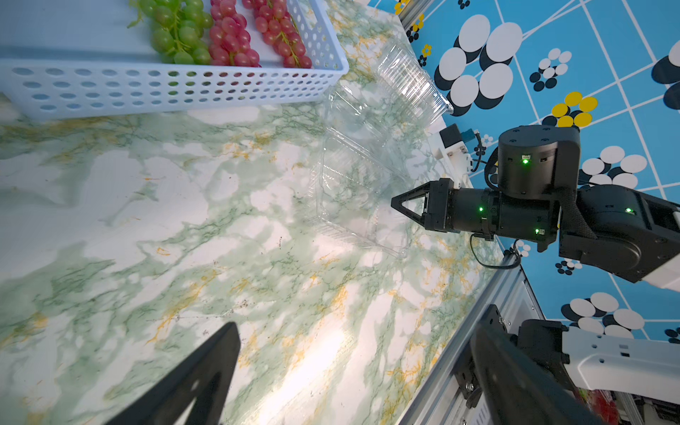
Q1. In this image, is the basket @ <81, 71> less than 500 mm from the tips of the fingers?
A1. yes

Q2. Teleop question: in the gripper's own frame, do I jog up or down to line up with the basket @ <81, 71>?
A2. up

